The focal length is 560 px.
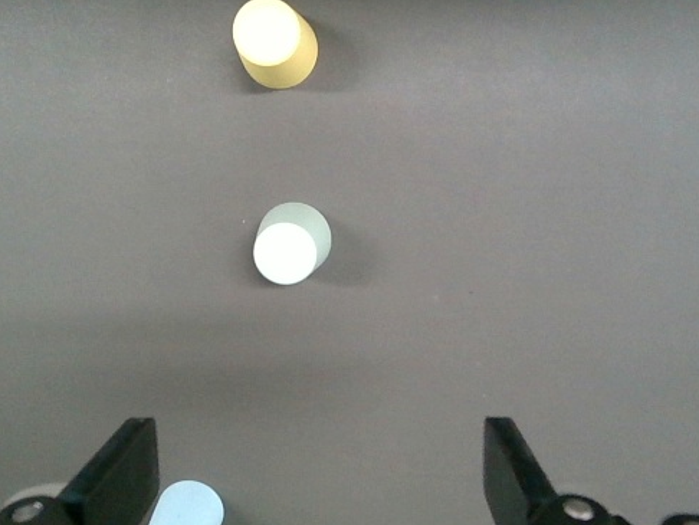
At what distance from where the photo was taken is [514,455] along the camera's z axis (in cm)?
12.9

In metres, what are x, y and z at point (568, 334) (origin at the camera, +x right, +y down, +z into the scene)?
(0.234, 0.077, 0.598)

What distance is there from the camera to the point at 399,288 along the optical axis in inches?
23.22

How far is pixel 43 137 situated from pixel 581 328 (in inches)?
23.52

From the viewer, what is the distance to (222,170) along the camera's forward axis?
0.57 metres

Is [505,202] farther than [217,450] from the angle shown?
No

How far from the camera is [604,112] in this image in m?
0.55

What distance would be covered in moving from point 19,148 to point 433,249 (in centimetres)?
44.2

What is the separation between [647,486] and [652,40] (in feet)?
1.58

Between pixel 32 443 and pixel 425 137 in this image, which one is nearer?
pixel 425 137

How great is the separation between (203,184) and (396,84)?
0.725ft

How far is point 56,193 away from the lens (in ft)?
1.88

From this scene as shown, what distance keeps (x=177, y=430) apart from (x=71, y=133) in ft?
1.11

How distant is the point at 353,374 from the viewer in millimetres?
609

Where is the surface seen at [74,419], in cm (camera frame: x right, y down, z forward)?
(-30.8, 17.5, 62.3)

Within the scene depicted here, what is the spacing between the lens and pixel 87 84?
552 mm

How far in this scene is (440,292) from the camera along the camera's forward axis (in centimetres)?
59.0

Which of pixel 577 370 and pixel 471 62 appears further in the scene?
pixel 577 370

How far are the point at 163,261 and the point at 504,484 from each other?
51.5 cm

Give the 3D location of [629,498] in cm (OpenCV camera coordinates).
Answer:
(31.5, 26.6, 63.4)

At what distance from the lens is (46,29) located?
1.778 feet
